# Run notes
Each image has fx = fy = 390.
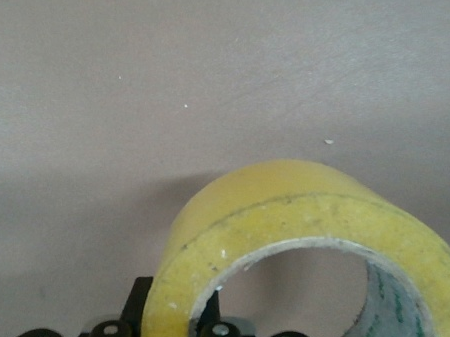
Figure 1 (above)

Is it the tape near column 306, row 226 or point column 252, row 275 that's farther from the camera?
point column 252, row 275
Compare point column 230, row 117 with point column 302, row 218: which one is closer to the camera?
point column 302, row 218
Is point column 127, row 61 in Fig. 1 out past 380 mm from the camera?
no
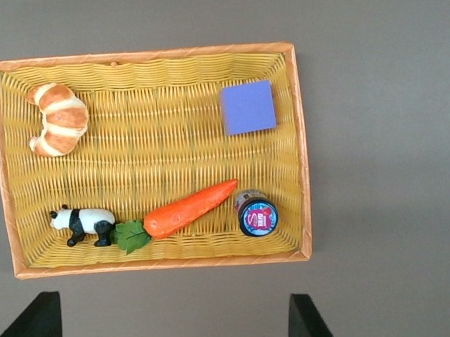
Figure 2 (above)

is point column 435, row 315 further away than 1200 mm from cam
no
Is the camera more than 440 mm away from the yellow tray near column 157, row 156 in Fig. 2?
yes
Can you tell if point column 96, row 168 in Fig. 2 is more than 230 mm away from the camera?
yes
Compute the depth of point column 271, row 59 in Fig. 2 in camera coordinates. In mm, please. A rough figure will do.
508
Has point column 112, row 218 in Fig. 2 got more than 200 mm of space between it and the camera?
yes
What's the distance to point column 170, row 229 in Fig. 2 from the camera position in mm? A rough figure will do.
520
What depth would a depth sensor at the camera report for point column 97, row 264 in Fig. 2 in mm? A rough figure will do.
498
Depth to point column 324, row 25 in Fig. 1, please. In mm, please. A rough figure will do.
228
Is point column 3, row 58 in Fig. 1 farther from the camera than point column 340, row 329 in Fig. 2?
no
